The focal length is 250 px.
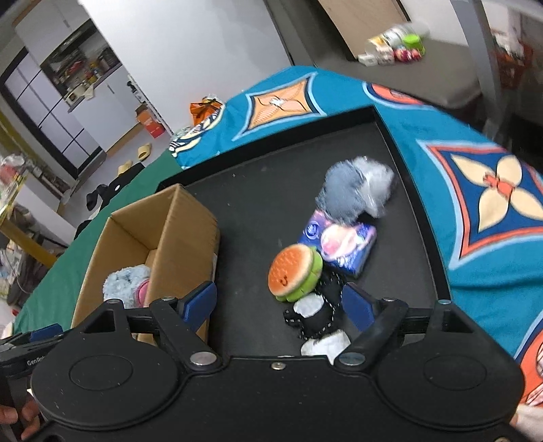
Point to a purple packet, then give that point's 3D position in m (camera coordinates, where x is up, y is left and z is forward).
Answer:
(343, 245), at (-0.020, -0.062, 0.238)

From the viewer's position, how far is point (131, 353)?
0.052 meters

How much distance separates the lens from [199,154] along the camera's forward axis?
1.639ft

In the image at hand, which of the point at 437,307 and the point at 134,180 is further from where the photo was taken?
the point at 134,180

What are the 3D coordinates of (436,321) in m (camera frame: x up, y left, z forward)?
(-0.033, -0.054, 0.070)

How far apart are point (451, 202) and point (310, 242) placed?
0.167m

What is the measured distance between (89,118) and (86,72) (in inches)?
24.26

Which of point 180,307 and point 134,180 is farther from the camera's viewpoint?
point 134,180

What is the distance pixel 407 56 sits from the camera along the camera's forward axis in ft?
1.574

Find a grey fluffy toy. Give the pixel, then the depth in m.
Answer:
[356,190], 0.236 m

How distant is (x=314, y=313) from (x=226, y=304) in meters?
0.114

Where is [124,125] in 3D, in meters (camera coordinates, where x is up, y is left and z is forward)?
(1.028, 1.610, 2.140)

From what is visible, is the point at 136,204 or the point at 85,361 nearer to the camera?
the point at 85,361

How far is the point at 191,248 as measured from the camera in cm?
26.1

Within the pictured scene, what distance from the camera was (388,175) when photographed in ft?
0.829

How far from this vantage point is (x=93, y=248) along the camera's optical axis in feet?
1.626

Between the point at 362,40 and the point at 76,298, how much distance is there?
989 mm

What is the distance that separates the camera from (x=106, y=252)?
0.296 m

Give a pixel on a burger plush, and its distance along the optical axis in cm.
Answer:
(295, 272), 22.2 cm

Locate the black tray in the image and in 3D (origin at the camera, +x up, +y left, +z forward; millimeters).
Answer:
(258, 211), at (18, 27, 340)

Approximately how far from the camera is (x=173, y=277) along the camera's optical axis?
22.6 cm
